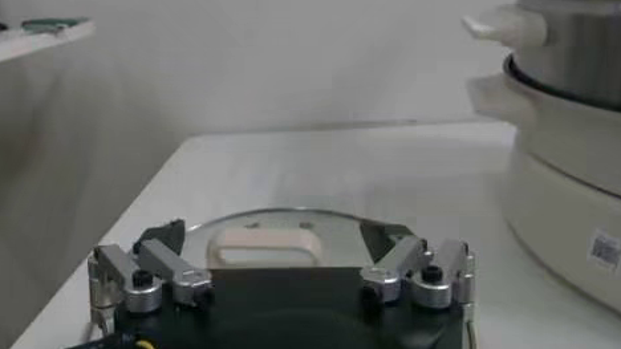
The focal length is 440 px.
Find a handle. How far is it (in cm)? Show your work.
Pixel: (275, 244)
Edge pixels: (207, 248), (321, 248)
Size in the image = 321 - 207 = 114 px
True size ≈ 8.2 cm
Distance from the camera = focal length * true size / size in the image = 440 * 8.2 / 114 = 31.6 cm
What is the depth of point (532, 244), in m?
0.344
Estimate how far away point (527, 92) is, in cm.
31.7
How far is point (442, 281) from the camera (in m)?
0.155
